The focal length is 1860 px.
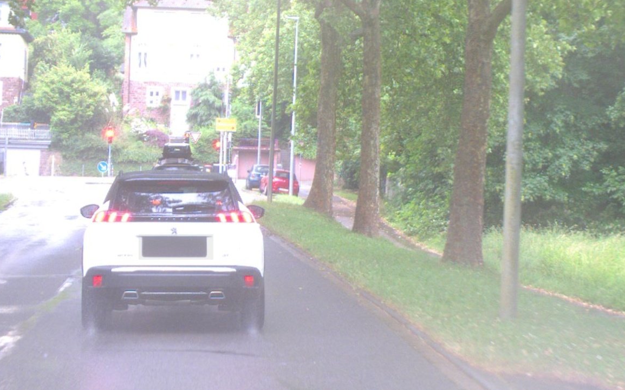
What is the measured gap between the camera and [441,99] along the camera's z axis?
212 ft

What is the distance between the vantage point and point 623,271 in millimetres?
46327

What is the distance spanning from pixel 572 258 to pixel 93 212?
33262 mm

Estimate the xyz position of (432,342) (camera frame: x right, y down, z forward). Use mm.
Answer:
(1098, 1341, 17057)

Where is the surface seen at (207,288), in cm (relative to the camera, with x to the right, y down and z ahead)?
(-95, 84, 1685)

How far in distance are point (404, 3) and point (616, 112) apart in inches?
695

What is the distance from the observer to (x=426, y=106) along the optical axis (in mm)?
65046

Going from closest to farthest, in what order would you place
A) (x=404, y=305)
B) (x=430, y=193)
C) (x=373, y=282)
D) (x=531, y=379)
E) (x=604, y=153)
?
(x=531, y=379)
(x=404, y=305)
(x=373, y=282)
(x=604, y=153)
(x=430, y=193)

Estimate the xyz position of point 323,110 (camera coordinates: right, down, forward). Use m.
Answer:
(0.35, -2.86, 63.23)

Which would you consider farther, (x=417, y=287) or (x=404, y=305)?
(x=417, y=287)

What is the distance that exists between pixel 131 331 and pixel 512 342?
144 inches

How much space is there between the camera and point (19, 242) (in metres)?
16.7

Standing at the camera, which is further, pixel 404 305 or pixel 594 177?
pixel 594 177

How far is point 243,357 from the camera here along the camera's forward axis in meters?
16.8

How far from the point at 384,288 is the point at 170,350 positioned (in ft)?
22.6

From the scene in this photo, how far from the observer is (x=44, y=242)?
16780mm

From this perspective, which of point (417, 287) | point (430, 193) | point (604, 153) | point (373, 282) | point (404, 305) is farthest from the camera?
point (430, 193)

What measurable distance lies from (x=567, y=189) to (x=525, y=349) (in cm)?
5241

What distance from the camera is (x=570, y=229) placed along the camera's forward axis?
62106 millimetres

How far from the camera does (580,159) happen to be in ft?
218

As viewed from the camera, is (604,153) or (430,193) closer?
(604,153)

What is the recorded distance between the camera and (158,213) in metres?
16.8

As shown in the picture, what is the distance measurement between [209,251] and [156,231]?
0.51 m
